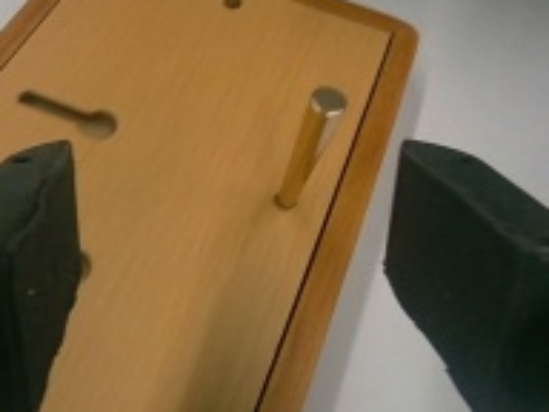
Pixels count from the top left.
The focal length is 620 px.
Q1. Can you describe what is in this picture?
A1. A shiny metal peg stands in a hole in a wooden board with a raised border and a keyhole-shaped slot, seen between two dark gripper fingers.

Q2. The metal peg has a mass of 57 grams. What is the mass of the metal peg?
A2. The metal peg has a mass of 57 grams.

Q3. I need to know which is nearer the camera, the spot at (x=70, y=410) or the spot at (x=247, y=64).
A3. spot at (x=70, y=410)

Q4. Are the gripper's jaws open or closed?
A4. The gripper's jaws are open.

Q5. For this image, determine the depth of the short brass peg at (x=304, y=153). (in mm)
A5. 157

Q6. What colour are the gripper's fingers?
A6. The gripper's fingers are black.

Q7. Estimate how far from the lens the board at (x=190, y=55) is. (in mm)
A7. 193

